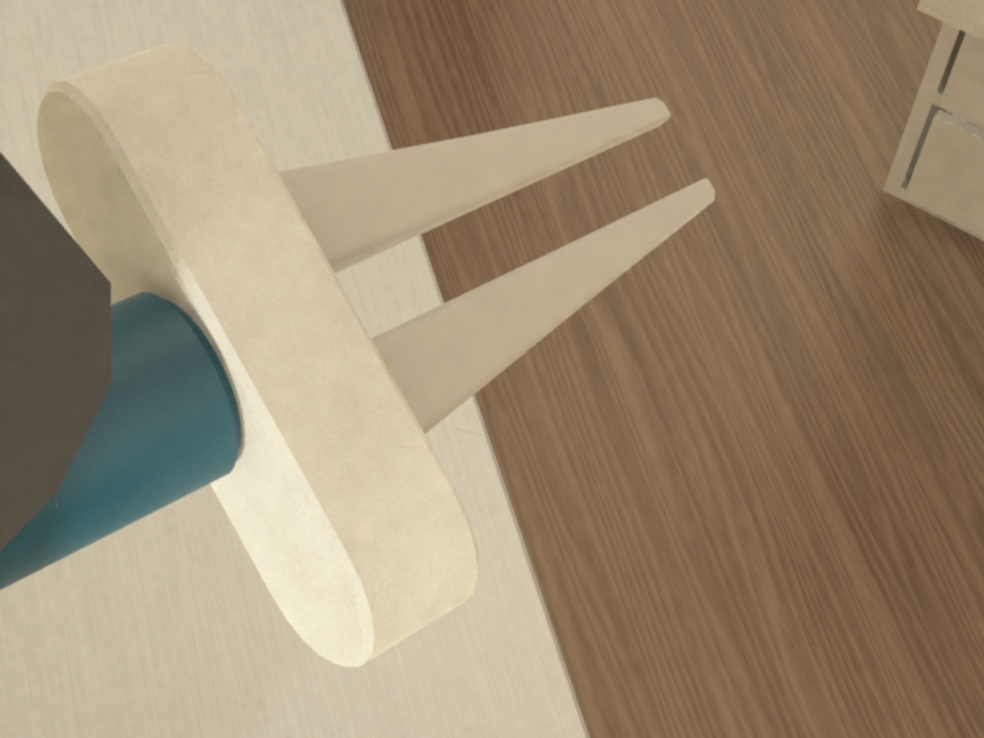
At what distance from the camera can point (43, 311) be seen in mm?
204

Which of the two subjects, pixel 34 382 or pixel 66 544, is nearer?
pixel 34 382

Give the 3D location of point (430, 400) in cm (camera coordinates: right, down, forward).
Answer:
(-1.4, 0.7, 35.9)

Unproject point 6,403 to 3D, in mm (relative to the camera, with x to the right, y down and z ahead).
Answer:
(-66, 5, 212)

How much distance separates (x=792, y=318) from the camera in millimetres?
1682

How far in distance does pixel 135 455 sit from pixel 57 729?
1.217 ft

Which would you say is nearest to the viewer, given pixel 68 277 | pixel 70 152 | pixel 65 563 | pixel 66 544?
pixel 68 277

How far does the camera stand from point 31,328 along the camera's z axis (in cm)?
20.5

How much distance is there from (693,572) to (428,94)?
26.30 inches

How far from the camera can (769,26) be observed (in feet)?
6.267

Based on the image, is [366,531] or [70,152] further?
[70,152]

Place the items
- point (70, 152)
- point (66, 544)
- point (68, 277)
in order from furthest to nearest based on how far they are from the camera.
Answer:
point (70, 152), point (66, 544), point (68, 277)

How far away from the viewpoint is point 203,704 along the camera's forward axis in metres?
0.651

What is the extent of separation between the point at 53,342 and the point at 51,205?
60.7 centimetres

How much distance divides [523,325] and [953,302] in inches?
55.47

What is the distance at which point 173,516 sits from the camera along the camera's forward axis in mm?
697

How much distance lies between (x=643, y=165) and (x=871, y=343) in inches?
13.08

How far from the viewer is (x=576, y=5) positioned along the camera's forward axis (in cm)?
192.4

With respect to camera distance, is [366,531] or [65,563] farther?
[65,563]

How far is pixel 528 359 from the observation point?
1.650 metres

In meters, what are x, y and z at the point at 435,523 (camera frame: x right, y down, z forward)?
(-0.012, 0.033, 0.333)

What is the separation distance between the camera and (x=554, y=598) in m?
1.506

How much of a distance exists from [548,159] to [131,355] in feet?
0.420
